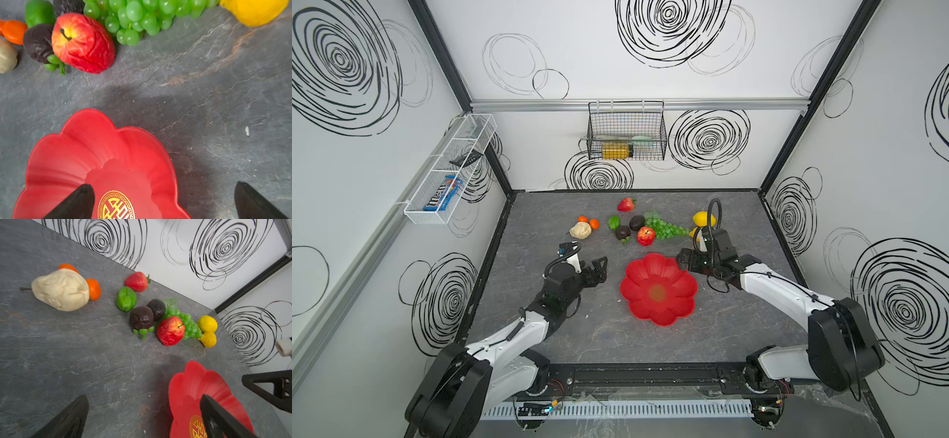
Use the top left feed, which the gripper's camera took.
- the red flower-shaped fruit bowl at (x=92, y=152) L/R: left
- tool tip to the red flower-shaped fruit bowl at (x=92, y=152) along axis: 0.100 metres
